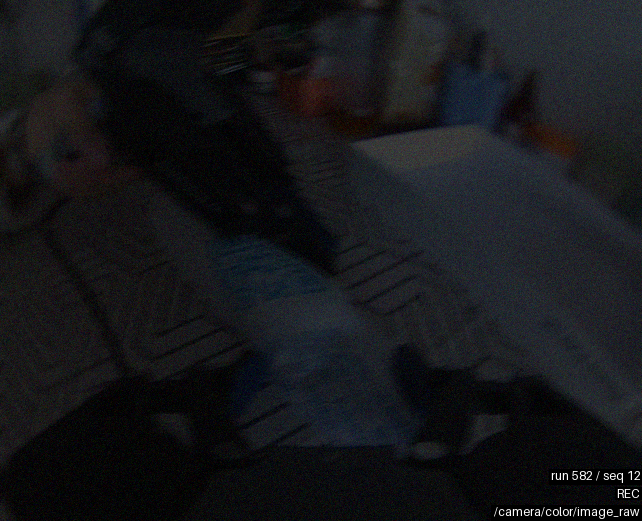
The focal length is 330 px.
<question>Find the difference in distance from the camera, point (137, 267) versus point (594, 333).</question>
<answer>0.053 m.</answer>
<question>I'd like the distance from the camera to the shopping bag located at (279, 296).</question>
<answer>0.137 m.</answer>
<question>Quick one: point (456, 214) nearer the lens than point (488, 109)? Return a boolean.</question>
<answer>True</answer>
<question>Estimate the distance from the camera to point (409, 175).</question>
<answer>0.302 m.</answer>
